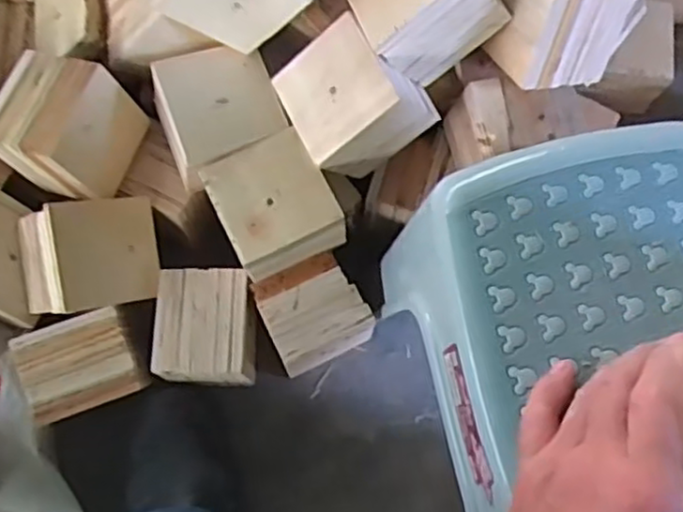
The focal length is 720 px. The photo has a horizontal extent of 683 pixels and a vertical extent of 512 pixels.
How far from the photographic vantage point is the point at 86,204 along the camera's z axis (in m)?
0.637

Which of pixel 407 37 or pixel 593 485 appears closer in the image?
pixel 593 485

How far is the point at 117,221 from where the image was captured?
0.648 metres

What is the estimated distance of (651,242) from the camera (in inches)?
17.01

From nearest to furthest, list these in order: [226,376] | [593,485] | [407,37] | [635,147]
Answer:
[593,485], [635,147], [407,37], [226,376]

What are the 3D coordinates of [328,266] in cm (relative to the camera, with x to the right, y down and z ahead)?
(-1.2, 1.0, 66.3)

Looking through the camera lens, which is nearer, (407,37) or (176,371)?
(407,37)

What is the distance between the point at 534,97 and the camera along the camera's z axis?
61.0cm

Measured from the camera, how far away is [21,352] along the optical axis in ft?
2.105

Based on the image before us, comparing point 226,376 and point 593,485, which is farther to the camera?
point 226,376

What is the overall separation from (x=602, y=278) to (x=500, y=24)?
0.260 meters

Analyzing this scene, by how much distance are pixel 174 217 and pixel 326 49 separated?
216 millimetres

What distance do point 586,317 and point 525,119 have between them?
9.50 inches

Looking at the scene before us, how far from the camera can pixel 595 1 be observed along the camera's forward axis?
0.551 metres

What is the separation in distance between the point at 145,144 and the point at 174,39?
11.0 cm

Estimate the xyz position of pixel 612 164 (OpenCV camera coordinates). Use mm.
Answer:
(169, -57, 447)

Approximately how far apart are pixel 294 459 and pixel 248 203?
0.249 meters

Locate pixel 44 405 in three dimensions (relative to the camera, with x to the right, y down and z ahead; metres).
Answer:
(-0.263, 0.132, 0.634)

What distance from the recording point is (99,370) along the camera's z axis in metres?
0.639

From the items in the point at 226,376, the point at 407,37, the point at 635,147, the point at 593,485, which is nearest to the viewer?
the point at 593,485

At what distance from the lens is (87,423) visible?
644mm

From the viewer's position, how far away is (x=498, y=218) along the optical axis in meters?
0.435

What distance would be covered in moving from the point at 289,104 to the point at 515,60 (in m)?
0.195
